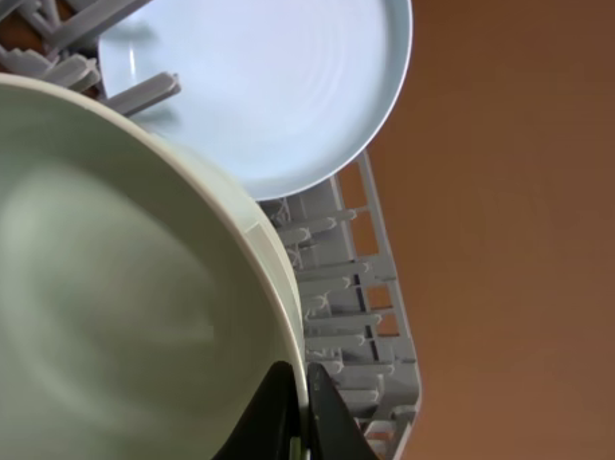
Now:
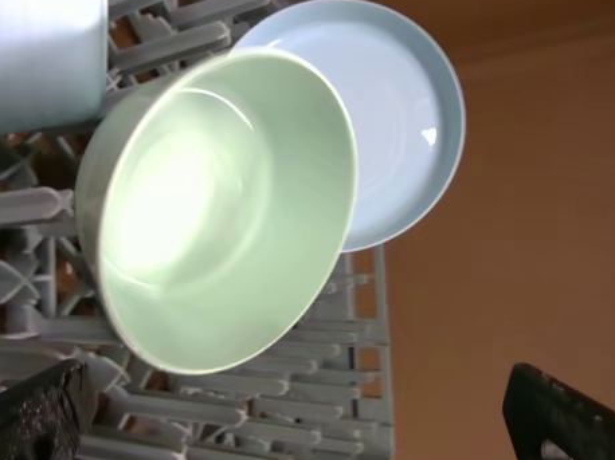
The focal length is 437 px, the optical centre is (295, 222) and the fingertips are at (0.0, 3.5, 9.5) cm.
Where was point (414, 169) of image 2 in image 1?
[363, 77]
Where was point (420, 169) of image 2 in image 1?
[370, 75]
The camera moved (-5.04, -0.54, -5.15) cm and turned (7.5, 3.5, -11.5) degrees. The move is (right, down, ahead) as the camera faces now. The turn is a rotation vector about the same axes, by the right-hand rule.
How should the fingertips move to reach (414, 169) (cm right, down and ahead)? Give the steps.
In image 1: (363, 77)
Lens distortion: small
With the camera's turn undone = (363, 77) rotated by (-7.5, -3.5, 11.5) degrees = (355, 152)
Shift in x = 355 - 414 = -59 px
Pixels from centre = 355 - 295 = 60 px
Depth = (focal length * move right - pixels from centre * move ahead) / shift = (437 * (-5.04) - 60 * (-5.15)) / (-59) = (-2202.48 - (-309)) / (-59) = -1893.48 / (-59) = 32.1 cm
Right of the camera = (x - centre x) * depth / focal length = (414 - 295) * 32.1 / 437 = 8.7 cm
Down from the camera = (y - centre y) * depth / focal length = (169 - 222) * 32.1 / 437 = -3.9 cm
From the fingertips = (right, down, depth) - fingertips = (8.7, -3.9, 32.1) - (0.0, 3.5, 9.5) = (8.7, -7.4, 22.6) cm
Is that point where the fingertips would close? no
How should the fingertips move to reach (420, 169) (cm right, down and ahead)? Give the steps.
In image 1: (370, 75)
Lens distortion: small
With the camera's turn undone = (370, 75) rotated by (-7.5, -3.5, 11.5) degrees = (362, 151)
Shift in x = 362 - 420 = -58 px
Pixels from centre = 362 - 295 = 67 px
Depth = (focal length * move right - pixels from centre * move ahead) / shift = (437 * (-5.04) - 67 * (-5.15)) / (-58) = (-2202.48 - (-345.05)) / (-58) = -1857.43 / (-58) = 32.0 cm
Right of the camera = (x - centre x) * depth / focal length = (420 - 295) * 32.0 / 437 = 9.2 cm
Down from the camera = (y - centre y) * depth / focal length = (169 - 222) * 32.0 / 437 = -3.9 cm
From the fingertips = (right, down, depth) - fingertips = (9.2, -3.9, 32.0) - (0.0, 3.5, 9.5) = (9.2, -7.4, 22.5) cm
Is that point where the fingertips would close? no
